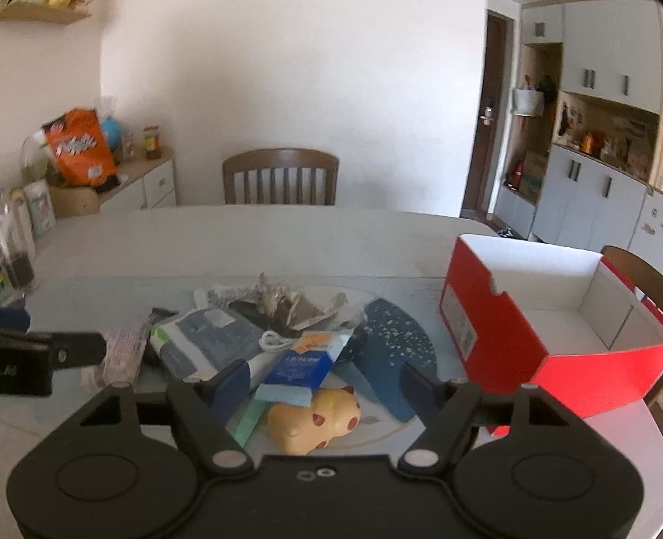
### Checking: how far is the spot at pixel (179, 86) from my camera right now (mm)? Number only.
1061

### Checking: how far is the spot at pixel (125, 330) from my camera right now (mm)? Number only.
278

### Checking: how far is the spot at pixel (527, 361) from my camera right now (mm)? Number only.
215

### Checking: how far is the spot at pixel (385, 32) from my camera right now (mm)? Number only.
1039

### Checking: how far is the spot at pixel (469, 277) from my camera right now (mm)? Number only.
334

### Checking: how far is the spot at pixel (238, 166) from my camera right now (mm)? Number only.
1139

